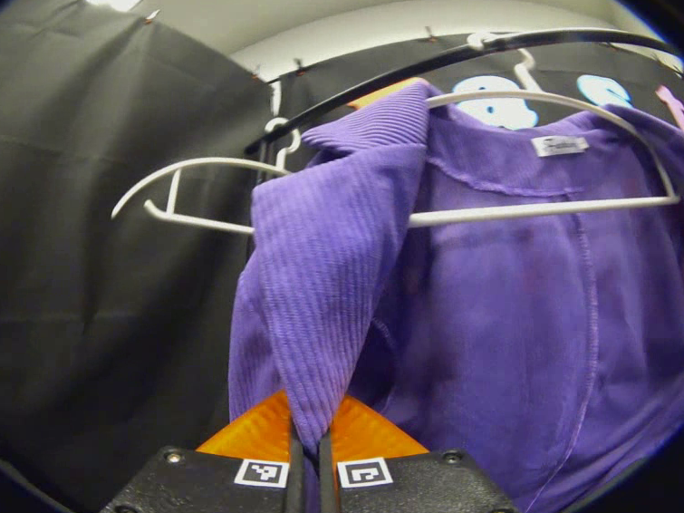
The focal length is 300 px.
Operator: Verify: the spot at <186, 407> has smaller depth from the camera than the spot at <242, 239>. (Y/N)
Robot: Y
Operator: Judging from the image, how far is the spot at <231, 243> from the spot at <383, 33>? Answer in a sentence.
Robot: The vector from the spot at <231, 243> to the spot at <383, 33> has a length of 66.8 inches.
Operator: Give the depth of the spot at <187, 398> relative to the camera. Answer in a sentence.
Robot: The z-distance from the camera to the spot at <187, 398> is 24.5 inches.
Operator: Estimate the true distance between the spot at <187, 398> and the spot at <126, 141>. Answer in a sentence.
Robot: As the crow flies, the spot at <187, 398> to the spot at <126, 141> is 31.1 inches.
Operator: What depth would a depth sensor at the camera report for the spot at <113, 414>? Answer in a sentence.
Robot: The depth of the spot at <113, 414> is 16.4 inches.
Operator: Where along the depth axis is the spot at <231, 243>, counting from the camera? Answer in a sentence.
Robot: Looking through the camera, the spot at <231, 243> is about 34.1 inches away.
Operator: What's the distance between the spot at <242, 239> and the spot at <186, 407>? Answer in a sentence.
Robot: The actual distance between the spot at <242, 239> and the spot at <186, 407> is close to 24.6 inches.
